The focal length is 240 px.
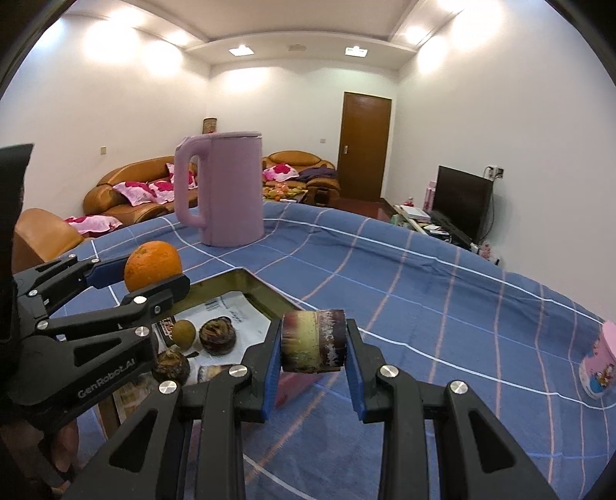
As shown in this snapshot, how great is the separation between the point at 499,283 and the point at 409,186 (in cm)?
306.6

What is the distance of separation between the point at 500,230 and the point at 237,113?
14.535ft

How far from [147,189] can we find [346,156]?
3.298m

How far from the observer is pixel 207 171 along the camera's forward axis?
14.13 inches

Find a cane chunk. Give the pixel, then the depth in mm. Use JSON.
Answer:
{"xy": [313, 341], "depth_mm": 101}

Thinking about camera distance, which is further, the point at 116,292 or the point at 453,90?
the point at 453,90

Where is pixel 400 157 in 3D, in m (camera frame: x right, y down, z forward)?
(1.437, -1.719, 3.319)

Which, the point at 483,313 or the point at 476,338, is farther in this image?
the point at 483,313

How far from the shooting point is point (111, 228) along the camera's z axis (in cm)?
109.3

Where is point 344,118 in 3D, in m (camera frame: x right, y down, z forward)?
(0.610, -2.612, 3.603)

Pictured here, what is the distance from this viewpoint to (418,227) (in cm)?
170.9

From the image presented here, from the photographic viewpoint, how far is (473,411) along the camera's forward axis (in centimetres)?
4.7

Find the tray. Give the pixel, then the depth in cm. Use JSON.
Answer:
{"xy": [246, 287], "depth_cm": 28.2}

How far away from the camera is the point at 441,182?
1729mm

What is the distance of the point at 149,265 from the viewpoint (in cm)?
13.0

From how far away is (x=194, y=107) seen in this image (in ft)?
10.349

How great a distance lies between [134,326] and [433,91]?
3163mm

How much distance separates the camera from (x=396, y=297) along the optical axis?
0.317 m

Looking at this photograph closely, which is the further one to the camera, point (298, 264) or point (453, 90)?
point (453, 90)
